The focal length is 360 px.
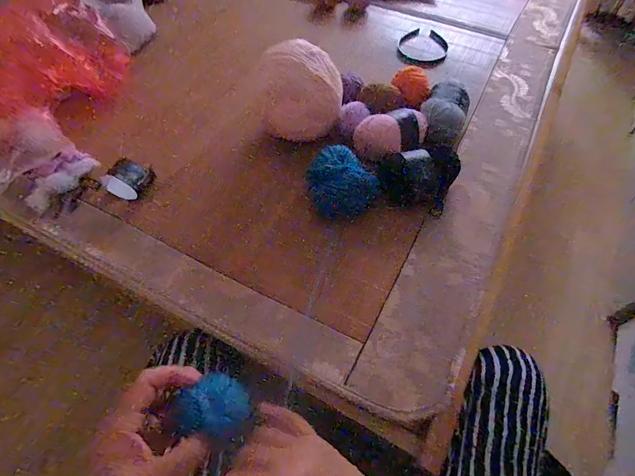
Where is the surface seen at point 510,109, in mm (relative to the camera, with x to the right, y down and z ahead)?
(389, -260, 709)

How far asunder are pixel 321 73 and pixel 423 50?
385mm

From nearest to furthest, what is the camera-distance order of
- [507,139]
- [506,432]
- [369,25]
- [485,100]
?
[506,432]
[507,139]
[485,100]
[369,25]

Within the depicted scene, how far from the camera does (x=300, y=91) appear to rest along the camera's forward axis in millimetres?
571

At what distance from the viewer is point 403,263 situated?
515 millimetres

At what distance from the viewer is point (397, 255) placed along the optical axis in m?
0.52

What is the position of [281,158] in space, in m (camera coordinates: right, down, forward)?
(-0.055, -0.124, 0.575)

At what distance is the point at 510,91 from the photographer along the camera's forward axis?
74.1 centimetres

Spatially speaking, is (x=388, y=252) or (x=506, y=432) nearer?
(x=506, y=432)

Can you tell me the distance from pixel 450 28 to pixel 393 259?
2.324 feet

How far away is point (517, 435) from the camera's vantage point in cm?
40.6

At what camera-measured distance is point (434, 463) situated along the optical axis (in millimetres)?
404

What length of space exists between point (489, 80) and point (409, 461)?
29.30 inches

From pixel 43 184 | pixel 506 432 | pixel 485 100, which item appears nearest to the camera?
pixel 506 432

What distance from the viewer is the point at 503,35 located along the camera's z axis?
2.882 feet

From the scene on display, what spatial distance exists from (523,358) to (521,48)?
2.421ft

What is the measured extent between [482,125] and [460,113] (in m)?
0.08

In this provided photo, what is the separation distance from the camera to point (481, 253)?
1.704ft

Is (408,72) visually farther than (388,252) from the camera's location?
Yes

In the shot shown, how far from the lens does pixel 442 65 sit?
31.59 inches

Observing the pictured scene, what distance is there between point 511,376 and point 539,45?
0.79m

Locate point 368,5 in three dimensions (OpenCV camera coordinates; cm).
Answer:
(13.2, -60.1, 93.5)

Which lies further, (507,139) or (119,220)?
(507,139)
